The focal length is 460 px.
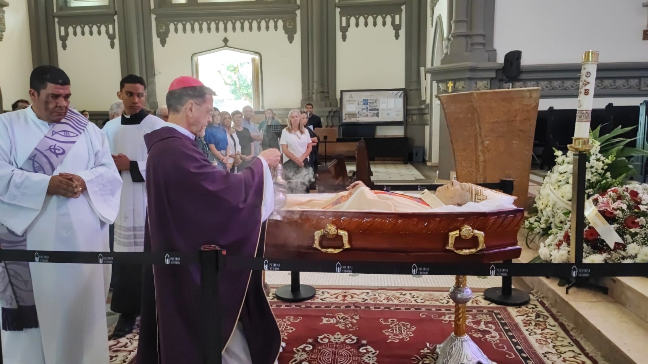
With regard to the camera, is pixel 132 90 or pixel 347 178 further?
pixel 347 178

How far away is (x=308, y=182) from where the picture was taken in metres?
5.59

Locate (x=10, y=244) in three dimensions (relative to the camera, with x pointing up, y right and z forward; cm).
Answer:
(-32, -161, 237)

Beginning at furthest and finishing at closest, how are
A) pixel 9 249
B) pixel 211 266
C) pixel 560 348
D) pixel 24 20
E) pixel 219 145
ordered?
pixel 24 20, pixel 219 145, pixel 560 348, pixel 9 249, pixel 211 266

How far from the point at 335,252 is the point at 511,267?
35.7 inches

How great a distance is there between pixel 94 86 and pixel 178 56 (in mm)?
2814

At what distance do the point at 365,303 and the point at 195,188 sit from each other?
1.94 metres

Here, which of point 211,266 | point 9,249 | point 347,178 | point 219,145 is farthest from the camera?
point 347,178

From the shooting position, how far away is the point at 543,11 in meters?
6.11

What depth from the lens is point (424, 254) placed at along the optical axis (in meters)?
2.35

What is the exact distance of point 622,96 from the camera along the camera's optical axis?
6328 mm

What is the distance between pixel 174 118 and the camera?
2.05 metres

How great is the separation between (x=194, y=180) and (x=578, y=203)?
162 centimetres

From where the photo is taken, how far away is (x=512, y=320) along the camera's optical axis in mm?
3049

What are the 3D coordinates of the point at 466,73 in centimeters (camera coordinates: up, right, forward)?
(152, 201, 649)

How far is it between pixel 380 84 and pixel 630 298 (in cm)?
1189

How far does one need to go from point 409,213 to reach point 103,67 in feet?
47.7

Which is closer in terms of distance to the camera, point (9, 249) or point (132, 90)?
point (9, 249)

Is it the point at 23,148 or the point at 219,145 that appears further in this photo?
the point at 219,145

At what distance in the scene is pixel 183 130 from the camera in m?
2.02

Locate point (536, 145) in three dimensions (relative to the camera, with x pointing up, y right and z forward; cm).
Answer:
(60, 348, 755)

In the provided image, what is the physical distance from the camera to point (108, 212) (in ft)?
8.25

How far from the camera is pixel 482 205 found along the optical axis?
8.01 feet
